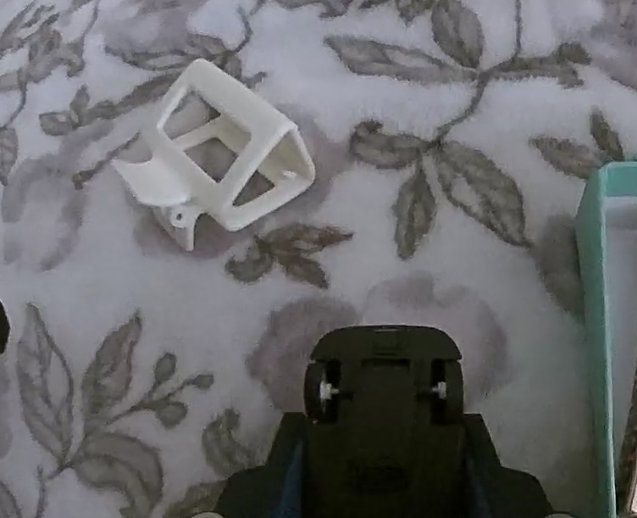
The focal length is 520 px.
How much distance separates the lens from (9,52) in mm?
261

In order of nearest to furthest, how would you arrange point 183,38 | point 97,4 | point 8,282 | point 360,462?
point 360,462
point 8,282
point 183,38
point 97,4

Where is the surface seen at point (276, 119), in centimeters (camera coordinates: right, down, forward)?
(-1.2, -3.8, 14.0)

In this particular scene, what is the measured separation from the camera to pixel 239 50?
199 millimetres

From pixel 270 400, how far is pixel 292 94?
0.348 ft

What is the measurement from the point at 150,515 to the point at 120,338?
55 millimetres

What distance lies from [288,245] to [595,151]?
10.1 centimetres

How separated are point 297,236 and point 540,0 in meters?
0.134

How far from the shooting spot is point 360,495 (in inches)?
3.80

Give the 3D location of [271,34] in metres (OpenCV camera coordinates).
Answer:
(-0.021, -0.091, 0.198)

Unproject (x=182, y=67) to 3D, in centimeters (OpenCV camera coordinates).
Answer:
(-5.8, -8.0, 20.4)

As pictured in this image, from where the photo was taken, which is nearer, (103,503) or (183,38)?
(103,503)

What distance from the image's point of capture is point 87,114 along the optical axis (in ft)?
0.678

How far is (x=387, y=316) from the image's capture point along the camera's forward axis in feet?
0.456

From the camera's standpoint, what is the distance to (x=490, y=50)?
0.169 m

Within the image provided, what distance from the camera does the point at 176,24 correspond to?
0.714 ft

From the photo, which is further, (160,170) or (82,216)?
(82,216)

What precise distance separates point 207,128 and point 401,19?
8.4 cm

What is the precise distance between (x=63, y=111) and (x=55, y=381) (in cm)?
12.6

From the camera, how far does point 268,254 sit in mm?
155

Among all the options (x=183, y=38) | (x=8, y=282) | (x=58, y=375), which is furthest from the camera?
(x=183, y=38)

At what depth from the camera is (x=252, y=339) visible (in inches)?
5.70

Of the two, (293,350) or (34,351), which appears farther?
(34,351)
